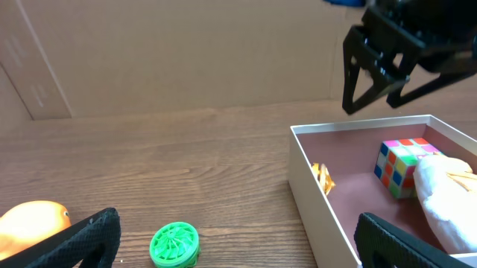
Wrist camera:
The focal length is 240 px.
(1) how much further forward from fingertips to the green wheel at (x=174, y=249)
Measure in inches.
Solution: Approx. 4.0 inches.
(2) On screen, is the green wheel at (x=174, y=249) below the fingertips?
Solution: Yes.
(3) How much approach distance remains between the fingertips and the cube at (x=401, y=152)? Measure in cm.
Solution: Approx. 19.7 centimeters.
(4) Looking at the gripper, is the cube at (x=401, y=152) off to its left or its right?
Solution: Right.
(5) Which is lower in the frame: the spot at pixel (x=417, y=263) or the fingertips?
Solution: The spot at pixel (x=417, y=263).
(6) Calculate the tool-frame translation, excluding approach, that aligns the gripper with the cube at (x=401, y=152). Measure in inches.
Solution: Right: 8.2 inches; down: 3.3 inches.
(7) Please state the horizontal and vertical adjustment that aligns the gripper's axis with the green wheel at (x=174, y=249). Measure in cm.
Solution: Left: 6.6 centimeters; down: 14.3 centimeters.
